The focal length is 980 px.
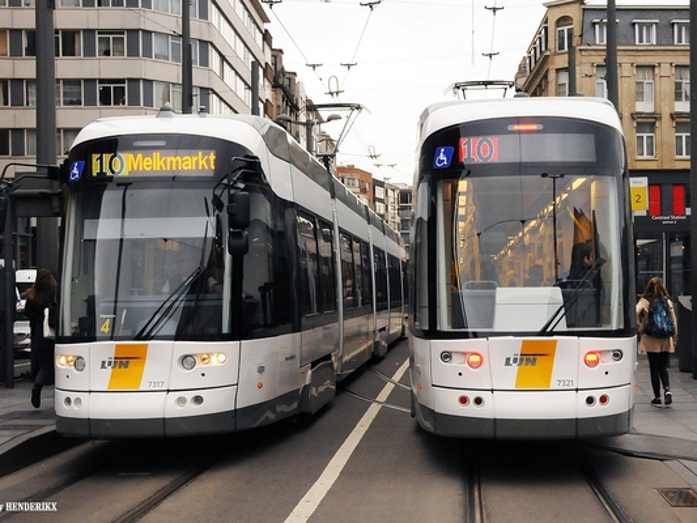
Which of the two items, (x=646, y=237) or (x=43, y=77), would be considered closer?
(x=43, y=77)

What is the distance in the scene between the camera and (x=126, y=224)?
9.14 metres

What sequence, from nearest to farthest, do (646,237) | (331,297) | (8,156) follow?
(331,297)
(646,237)
(8,156)

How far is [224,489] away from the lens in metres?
8.18

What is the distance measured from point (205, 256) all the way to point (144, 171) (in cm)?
104

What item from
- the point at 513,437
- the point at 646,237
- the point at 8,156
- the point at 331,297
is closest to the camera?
the point at 513,437

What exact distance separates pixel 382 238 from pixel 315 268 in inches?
437

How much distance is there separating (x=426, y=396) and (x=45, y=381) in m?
5.32

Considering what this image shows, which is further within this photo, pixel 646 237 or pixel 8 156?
pixel 8 156

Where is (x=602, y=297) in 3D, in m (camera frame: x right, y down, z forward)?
(2.22, 0.31, 8.62)

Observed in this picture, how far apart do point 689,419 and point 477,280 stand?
428 centimetres

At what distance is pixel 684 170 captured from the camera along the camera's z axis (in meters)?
53.6

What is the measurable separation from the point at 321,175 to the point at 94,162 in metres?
5.04

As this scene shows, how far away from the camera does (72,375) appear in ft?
29.3

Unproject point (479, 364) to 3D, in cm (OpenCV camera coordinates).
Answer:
(112, 88, 846)

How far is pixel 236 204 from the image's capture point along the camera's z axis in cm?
868

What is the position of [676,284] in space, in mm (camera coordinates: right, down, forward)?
(8682, 605, 26029)

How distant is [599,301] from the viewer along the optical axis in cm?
861

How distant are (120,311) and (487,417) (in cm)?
342

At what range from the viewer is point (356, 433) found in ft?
36.9

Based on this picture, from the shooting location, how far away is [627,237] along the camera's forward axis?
8.79m

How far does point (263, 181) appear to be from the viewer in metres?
9.87

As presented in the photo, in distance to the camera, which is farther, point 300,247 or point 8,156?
point 8,156
